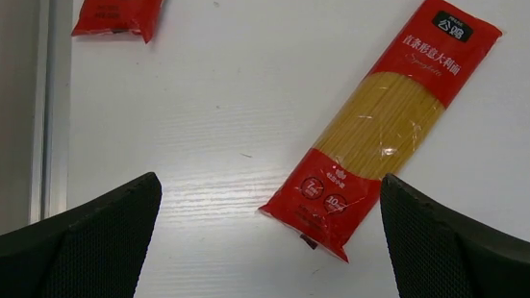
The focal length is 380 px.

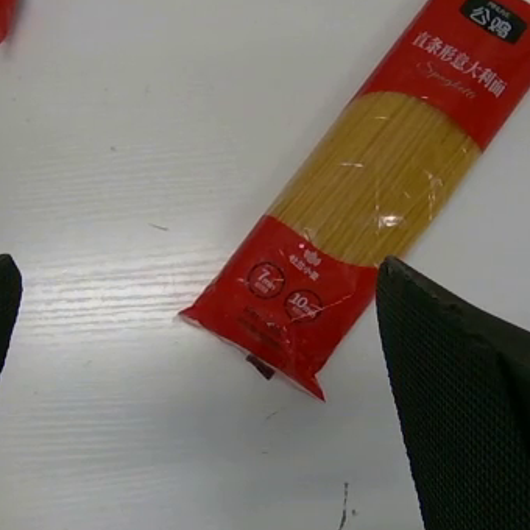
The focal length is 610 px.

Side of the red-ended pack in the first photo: right.
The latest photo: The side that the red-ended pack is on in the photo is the right.
